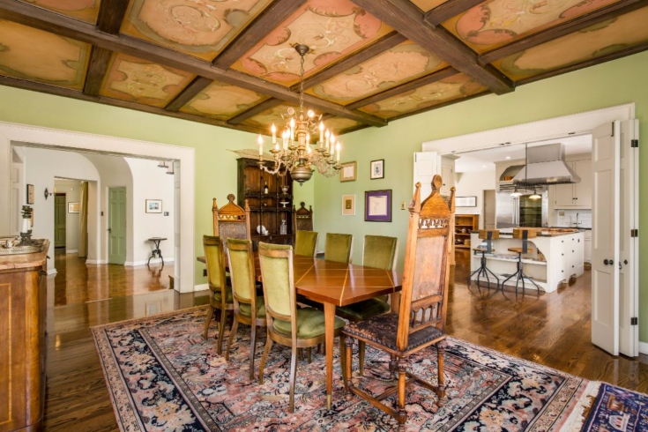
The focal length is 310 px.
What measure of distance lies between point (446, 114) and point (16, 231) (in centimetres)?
583

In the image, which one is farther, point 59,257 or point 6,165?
point 59,257

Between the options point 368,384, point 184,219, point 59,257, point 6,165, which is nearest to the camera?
point 368,384

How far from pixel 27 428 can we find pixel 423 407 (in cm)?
223

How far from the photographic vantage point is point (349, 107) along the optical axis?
4.39m

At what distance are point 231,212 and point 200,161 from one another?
5.04ft

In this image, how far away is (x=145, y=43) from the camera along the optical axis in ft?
8.76

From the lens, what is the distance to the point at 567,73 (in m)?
3.21

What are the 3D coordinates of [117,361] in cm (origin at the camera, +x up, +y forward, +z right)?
(-122, 259, -173)

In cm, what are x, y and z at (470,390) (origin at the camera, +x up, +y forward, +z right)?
(-124, 220, 104)

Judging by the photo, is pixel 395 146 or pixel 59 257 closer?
pixel 395 146

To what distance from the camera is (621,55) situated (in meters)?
2.86

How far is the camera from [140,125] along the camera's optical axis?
443 centimetres

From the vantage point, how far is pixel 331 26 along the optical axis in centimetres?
249

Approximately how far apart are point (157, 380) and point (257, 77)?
3.05 m

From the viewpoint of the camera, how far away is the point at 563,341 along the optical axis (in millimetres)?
3035

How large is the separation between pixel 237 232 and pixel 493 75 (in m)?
3.43

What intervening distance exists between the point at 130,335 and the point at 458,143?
4.45m

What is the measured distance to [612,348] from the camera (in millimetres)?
2732

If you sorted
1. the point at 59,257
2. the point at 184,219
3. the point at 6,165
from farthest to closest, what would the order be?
the point at 59,257
the point at 184,219
the point at 6,165

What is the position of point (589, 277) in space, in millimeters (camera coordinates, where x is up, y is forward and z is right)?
(-1202, 6059, 5204)

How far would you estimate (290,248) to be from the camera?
2031mm

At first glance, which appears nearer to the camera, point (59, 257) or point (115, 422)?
point (115, 422)
